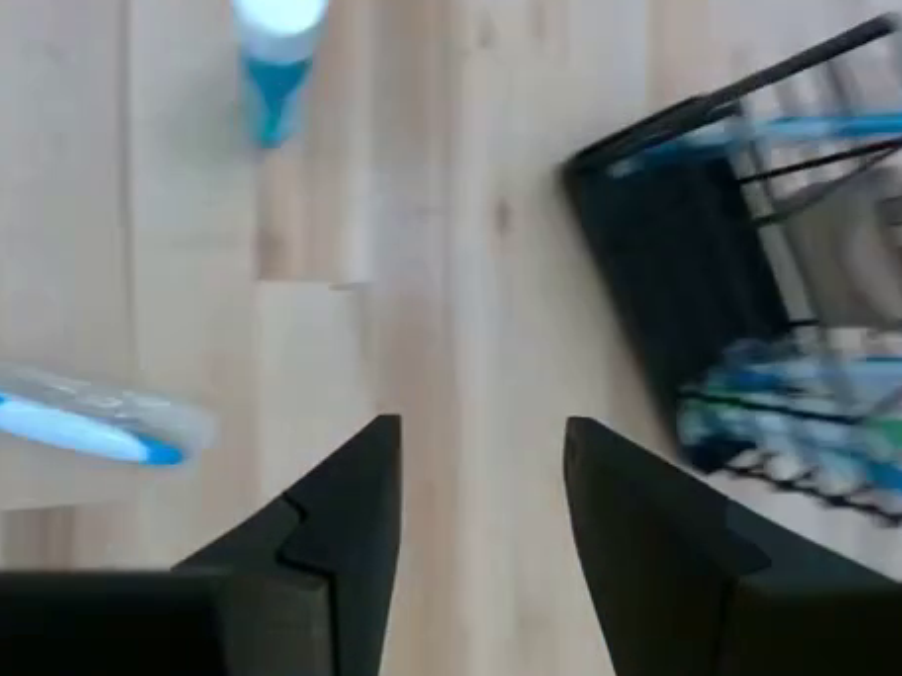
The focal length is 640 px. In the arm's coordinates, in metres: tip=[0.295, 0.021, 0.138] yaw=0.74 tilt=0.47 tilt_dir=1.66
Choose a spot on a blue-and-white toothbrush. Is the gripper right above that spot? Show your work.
Blue-and-white toothbrush: at (34, 420)
Going straight down, the gripper lands at: (337, 381)
Gap right in the picture ≈ -0.105 m
Gap up in the picture ≈ -0.011 m
Picture right, in the arm's axes = (cos(yaw), sin(yaw)) = (cos(0.74), sin(0.74)) = (0.738, 0.674)
Picture up, in the arm's axes = (-sin(yaw), cos(yaw)) = (-0.674, 0.738)
Move = gap right * picture right + gap up * picture up = -0.105 * (0.738, 0.674) + (-0.011) * (-0.674, 0.738) = (-0.070, -0.079) m
Target = tip + move = (0.295, 0.021) + (-0.070, -0.079) = (0.225, -0.058) m
Distance to move = sqrt((-0.070)^2 + (-0.079)^2) = 0.106 m
Lined up (within 0.02 m)? 0.106 >= 0.02, so no
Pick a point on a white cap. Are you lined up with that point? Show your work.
White cap: at (279, 46)
Going straight down, the gripper lands at: (337, 381)
Gap right in the picture ≈ -0.030 m
Gap up in the picture ≈ 0.092 m
Picture right, in the arm's axes = (cos(yaw), sin(yaw)) = (cos(0.74), sin(0.74)) = (0.738, 0.674)
Picture up, in the arm's axes = (-sin(yaw), cos(yaw)) = (-0.674, 0.738)
Move = gap right * picture right + gap up * picture up = -0.030 * (0.738, 0.674) + 0.092 * (-0.674, 0.738) = (-0.084, 0.048) m
Target = tip + move = (0.295, 0.021) + (-0.084, 0.048) = (0.211, 0.069) m
Distance to move = sqrt((-0.084)^2 + 0.048^2) = 0.097 m
Lined up (within 0.02 m)? 0.097 >= 0.02, so no
